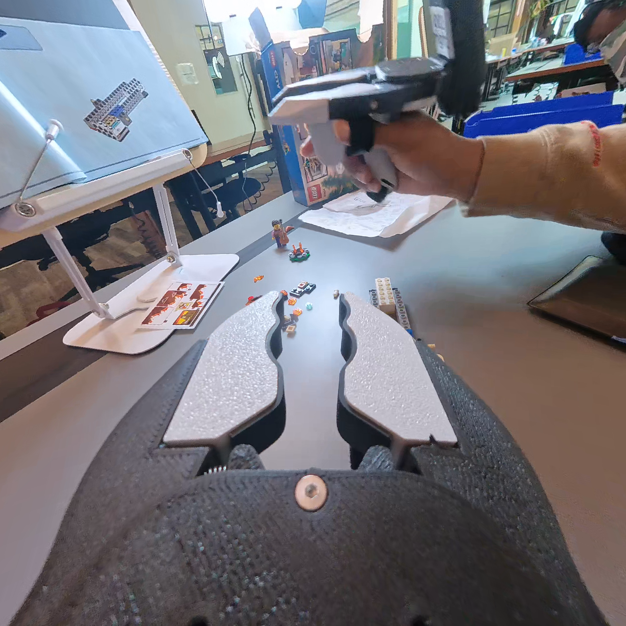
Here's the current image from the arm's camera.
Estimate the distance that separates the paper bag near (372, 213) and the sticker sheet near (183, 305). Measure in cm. Approximately 35.4 cm.
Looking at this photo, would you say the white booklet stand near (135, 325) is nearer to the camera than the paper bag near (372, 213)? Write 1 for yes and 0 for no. 1
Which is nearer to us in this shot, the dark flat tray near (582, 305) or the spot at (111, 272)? Pretty sure it's the dark flat tray near (582, 305).
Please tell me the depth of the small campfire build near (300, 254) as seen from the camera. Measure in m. Its depth is about 0.401 m.
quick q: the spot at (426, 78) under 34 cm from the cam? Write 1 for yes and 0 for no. 1
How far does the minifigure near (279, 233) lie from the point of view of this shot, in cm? Roughly 43.0 cm from the viewpoint.
